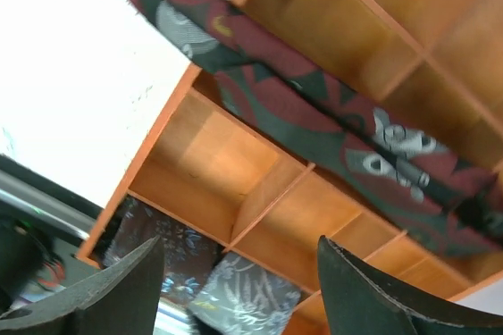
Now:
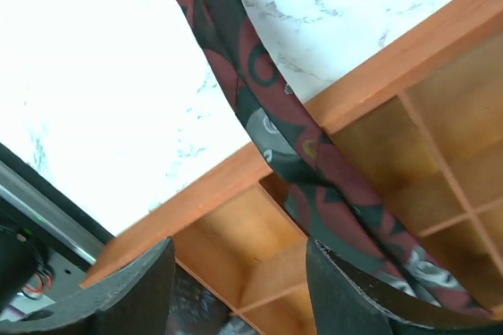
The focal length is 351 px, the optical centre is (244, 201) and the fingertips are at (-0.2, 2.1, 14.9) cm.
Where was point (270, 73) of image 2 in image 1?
out of view
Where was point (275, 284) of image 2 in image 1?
[258, 207]
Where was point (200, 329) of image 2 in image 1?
[190, 267]
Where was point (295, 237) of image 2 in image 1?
[271, 156]
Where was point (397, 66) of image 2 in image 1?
out of view
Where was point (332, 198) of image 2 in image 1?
[263, 75]
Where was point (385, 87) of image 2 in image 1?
out of view
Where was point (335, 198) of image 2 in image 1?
[266, 74]
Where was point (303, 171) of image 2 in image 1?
[227, 57]
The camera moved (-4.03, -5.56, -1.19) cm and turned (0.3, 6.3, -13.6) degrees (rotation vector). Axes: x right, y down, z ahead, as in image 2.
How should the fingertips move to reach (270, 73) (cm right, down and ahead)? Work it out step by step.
In image 1: out of view, so can't triangulate
Depth ≈ 16.1 cm
Right of the camera = (x - centre x) * depth / focal length = (270 - 244) * 16.1 / 351 = 1.2 cm
Down from the camera = (y - centre y) * depth / focal length = (73 - 201) * 16.1 / 351 = -5.9 cm
From the fingertips = (right, down, depth) - fingertips = (1.2, -5.9, 16.1) - (-0.2, 2.1, 14.9) = (1.4, -8.0, 1.2) cm
Between the fingers? no
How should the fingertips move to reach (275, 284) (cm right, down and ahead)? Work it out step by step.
In image 1: (258, 207)
Lens distortion: small
Corrected for the turn = (258, 207) rotated by (-0.3, -6.3, 13.6) degrees = (218, 207)
Parallax in y = 207 - 284 = -77 px
Pixels from centre = 207 - 201 = 6 px
Depth = (focal length * move down - pixels from centre * move ahead) / parallax = (351 * (-5.56) - 6 * (-1.19)) / (-77) = (-1951.56 - (-7.14)) / (-77) = -1944.42 / (-77) = 25.3 cm
Right of the camera = (x - centre x) * depth / focal length = (275 - 244) * 25.3 / 351 = 2.2 cm
Down from the camera = (y - centre y) * depth / focal length = (284 - 201) * 25.3 / 351 = 6.0 cm
From the fingertips = (right, down, depth) - fingertips = (2.2, 6.0, 25.3) - (-0.2, 2.1, 14.9) = (2.4, 3.9, 10.4) cm
Between the fingers? no
